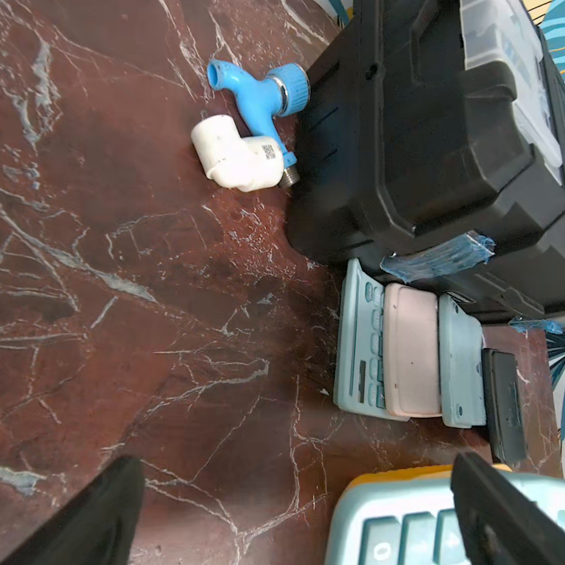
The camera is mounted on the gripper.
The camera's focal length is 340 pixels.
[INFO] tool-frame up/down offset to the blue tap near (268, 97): up: 8.4cm
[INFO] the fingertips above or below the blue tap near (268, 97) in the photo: below
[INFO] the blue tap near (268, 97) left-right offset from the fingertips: left: 2.3cm
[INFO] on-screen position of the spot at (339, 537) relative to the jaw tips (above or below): below
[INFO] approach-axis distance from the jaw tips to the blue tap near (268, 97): 25.6cm
